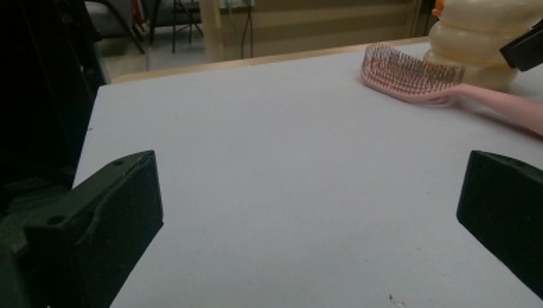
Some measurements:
Q1. Tell me how far into the scene the point at (312, 66) sits, measured from the camera.
A1. about 43.2 centimetres

Q2. Of the point at (283, 205) and the point at (432, 142), which one is farther from the camera?
A2. the point at (432, 142)

Q3. camera to the point at (64, 154) distance pls
A3. about 127.8 centimetres

Q4. Would you say the point at (531, 130) is behind the point at (81, 101), depth-wise, from the camera's view?
A4. nope

Q5. Could you work out the distance between the point at (64, 154) and the point at (432, 142)?
A5. about 143.5 centimetres

